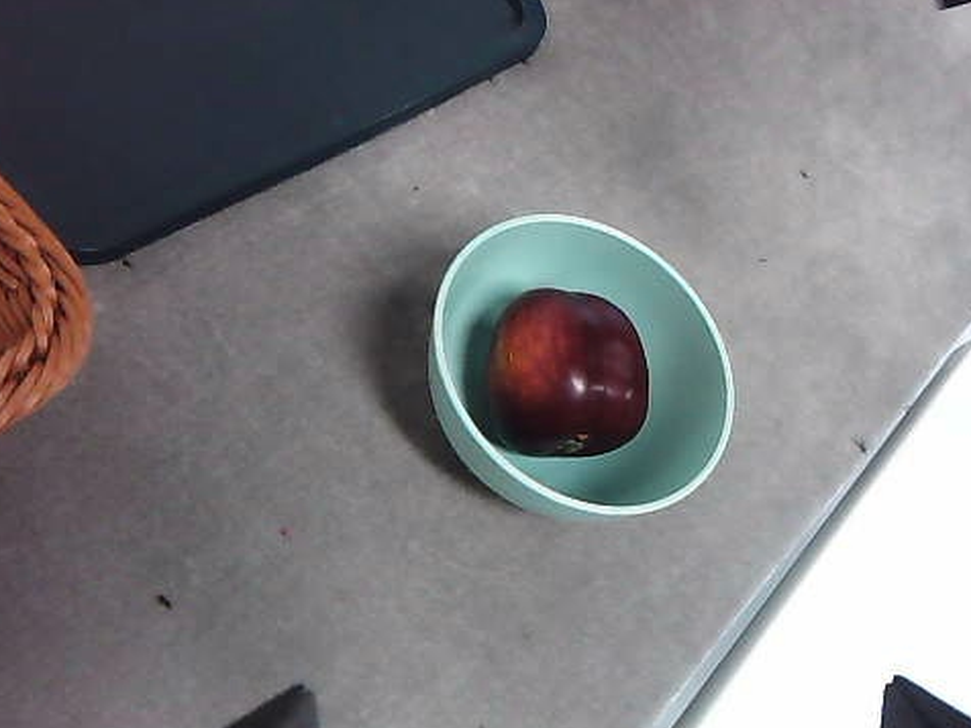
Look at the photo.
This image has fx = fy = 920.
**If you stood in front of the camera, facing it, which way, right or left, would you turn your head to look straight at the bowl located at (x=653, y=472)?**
Left

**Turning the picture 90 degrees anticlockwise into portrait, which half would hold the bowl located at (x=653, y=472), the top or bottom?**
Top

